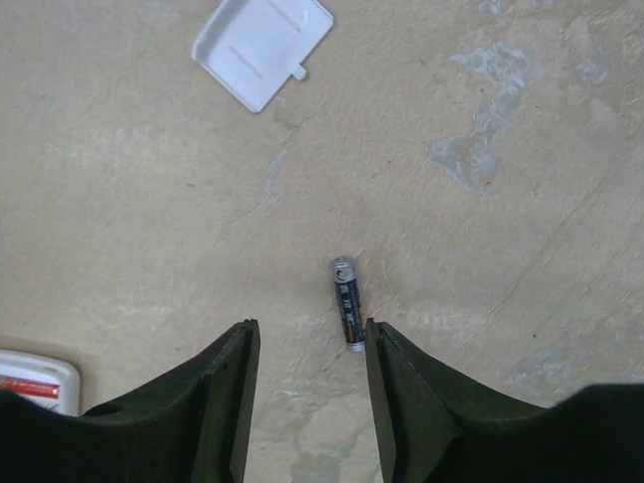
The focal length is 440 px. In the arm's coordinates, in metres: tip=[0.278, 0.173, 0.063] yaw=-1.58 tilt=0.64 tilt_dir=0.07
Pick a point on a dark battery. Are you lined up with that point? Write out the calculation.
Dark battery: pixel (343, 262)
Going straight down, the gripper lands at: (319, 286)
Error right in the image ≈ 0.011 m
Error up in the image ≈ 0.013 m
Image right, in the arm's axes = (cos(yaw), sin(yaw)) = (cos(-1.58), sin(-1.58)) = (-0.009, -1.000)
Image up, in the arm's axes = (-sin(yaw), cos(yaw)) = (1.000, -0.009)
Move = error right · image right + error up · image up = 0.011 · (-0.009, -1.000) + 0.013 · (1.000, -0.009) = (0.013, -0.011) m
New position = tip + move = (0.278, 0.173) + (0.013, -0.011) = (0.291, 0.162) m
Distance to move = √(0.013² + (-0.011)²) = 0.017 m
Lined up (within 0.02 m)? 0.017 < 0.02, so yes
